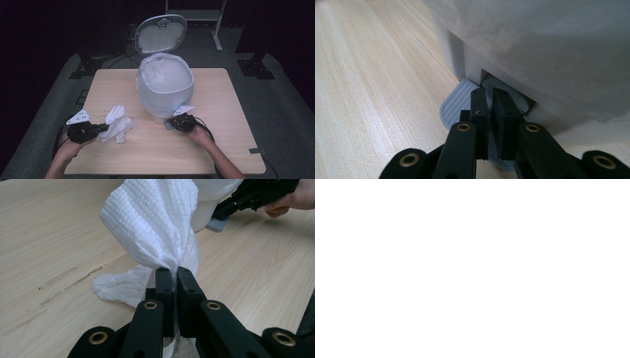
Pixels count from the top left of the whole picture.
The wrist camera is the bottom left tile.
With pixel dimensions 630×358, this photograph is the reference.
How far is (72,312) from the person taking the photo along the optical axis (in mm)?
207

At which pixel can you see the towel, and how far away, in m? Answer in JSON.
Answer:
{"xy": [156, 227], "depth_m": 0.116}

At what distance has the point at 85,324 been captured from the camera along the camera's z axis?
201 millimetres

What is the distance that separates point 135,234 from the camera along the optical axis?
0.113m

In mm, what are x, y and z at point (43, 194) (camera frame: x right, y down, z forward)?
(-247, -161, 347)

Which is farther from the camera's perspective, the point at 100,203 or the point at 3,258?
the point at 100,203

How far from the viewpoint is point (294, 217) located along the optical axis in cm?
39.2

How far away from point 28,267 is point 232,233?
1.209 feet

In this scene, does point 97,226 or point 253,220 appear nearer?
point 97,226

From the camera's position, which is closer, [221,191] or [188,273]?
[188,273]

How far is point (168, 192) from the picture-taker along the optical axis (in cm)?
11.6

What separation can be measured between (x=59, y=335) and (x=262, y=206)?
0.379 m

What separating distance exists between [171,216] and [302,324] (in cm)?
26.3

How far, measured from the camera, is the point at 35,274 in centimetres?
23.4

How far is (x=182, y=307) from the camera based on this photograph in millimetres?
81

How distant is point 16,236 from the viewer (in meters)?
0.271

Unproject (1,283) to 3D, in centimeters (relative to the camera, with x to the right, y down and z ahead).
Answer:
(-21.6, 2.0, 22.1)

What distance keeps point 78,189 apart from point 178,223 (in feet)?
1.157
